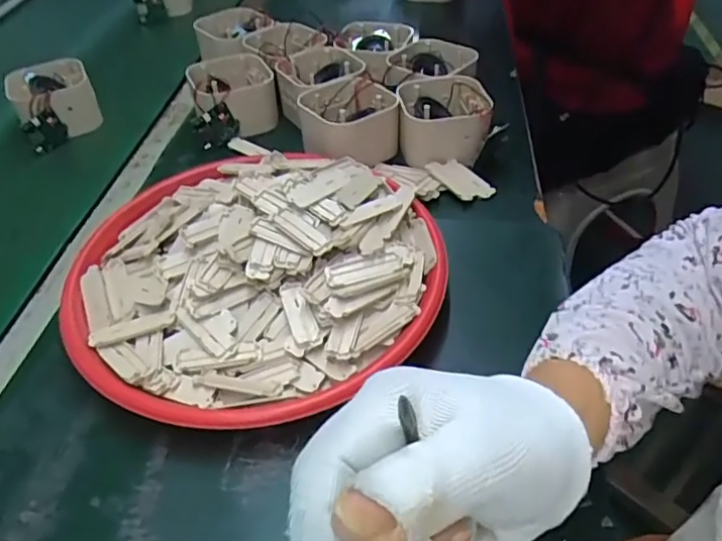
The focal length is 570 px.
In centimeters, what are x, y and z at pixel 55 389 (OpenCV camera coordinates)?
(-22.0, 8.5, 41.3)

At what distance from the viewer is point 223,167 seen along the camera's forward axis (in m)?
0.538

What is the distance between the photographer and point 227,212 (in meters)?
0.475

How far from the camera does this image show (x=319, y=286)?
42.8 cm

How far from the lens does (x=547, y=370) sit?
267 millimetres

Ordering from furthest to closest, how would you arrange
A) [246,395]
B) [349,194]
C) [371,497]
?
1. [349,194]
2. [246,395]
3. [371,497]

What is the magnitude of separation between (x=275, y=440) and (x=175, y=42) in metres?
0.785

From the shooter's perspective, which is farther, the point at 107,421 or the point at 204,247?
the point at 204,247

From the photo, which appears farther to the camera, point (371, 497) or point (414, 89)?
point (414, 89)

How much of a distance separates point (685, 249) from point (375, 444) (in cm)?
25.8

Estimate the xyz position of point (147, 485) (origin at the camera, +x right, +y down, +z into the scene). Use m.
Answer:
(-0.133, 0.134, 0.357)

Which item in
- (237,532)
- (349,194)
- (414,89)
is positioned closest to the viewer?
(237,532)

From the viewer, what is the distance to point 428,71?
0.622 m

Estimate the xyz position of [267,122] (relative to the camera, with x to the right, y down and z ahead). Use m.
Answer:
(-0.106, -0.167, 0.646)

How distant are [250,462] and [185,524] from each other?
0.167 feet

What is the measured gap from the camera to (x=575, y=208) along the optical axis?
100.7 centimetres

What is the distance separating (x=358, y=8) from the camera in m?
1.027

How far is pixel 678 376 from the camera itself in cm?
30.0

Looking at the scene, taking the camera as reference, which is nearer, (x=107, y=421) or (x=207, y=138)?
(x=107, y=421)

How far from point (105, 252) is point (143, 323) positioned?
9.2cm

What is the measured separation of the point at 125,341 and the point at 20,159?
13.35 inches

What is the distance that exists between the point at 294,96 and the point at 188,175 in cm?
17.1

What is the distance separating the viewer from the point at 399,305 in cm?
42.4
